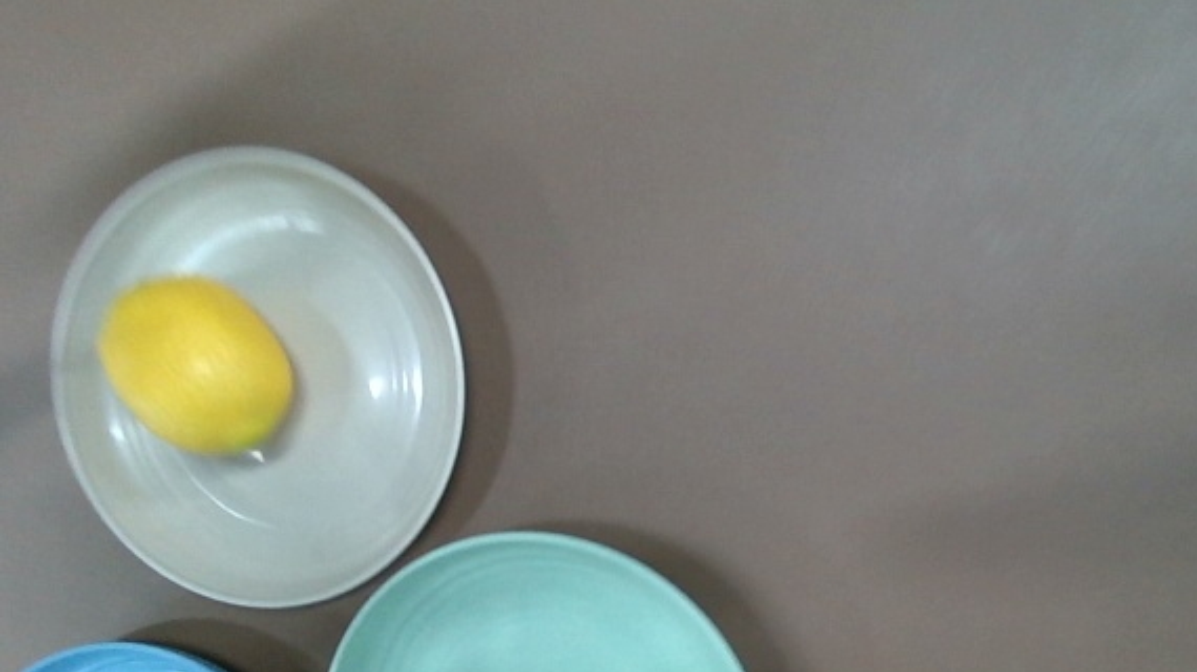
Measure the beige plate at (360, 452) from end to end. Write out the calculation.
Physical size ~ 19.8 cm
Edge pixels: (258, 148), (258, 607)
Size in the image = 607 - 148 = 459 px
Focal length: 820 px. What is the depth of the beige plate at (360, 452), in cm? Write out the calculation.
Distance from the camera = focal length * physical size / size in the image = 820 * 19.8 / 459 = 35.4 cm
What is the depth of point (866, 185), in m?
0.32
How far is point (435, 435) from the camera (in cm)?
34.3
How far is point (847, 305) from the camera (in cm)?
32.7
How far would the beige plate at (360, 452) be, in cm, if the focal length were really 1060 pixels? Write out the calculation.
Distance from the camera = focal length * physical size / size in the image = 1060 * 19.8 / 459 = 45.7 cm
